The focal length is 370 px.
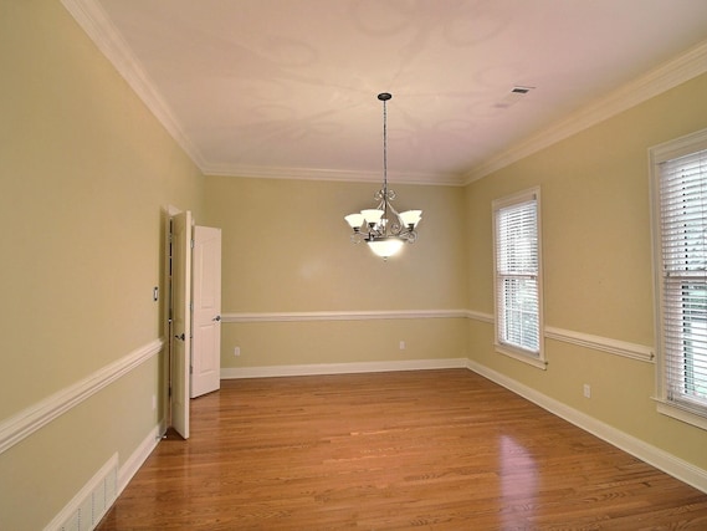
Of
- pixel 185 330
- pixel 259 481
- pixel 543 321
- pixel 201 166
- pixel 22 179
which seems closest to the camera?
pixel 22 179

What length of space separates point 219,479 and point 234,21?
2.97 meters

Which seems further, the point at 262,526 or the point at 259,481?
the point at 259,481

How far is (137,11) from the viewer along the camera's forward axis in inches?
80.4

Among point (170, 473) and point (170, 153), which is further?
point (170, 153)

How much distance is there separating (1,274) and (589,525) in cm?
319

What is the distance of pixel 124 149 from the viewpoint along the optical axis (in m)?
2.53

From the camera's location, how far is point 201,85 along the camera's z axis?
2855 mm

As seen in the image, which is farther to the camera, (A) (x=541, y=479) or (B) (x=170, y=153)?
(B) (x=170, y=153)

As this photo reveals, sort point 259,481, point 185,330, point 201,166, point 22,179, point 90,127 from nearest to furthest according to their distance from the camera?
point 22,179
point 90,127
point 259,481
point 185,330
point 201,166

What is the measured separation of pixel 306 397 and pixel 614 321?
126 inches

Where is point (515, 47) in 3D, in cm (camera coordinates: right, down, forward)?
(105, -141, 241)

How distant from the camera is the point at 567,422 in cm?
360

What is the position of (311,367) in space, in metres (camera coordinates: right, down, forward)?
(-0.61, 1.45, 5.26)

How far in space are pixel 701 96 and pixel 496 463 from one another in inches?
116

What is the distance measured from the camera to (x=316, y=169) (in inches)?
206

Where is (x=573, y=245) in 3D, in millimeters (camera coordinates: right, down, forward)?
(2127, -191, 3598)

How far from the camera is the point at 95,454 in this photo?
2136 millimetres

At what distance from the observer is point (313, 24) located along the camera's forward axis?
2164 millimetres

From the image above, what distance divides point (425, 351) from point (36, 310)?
4804 mm

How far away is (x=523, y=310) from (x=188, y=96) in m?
4.11

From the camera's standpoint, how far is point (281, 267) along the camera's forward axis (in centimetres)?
522

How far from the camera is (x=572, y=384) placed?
361 centimetres
